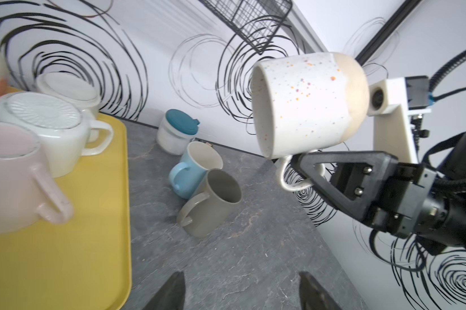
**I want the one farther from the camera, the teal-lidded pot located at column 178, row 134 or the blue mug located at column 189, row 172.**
The teal-lidded pot.

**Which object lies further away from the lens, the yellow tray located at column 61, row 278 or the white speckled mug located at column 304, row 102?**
The yellow tray.

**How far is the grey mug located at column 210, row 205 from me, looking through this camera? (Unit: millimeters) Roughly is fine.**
326 millimetres.

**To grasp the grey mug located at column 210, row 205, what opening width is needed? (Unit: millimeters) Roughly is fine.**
71 millimetres.

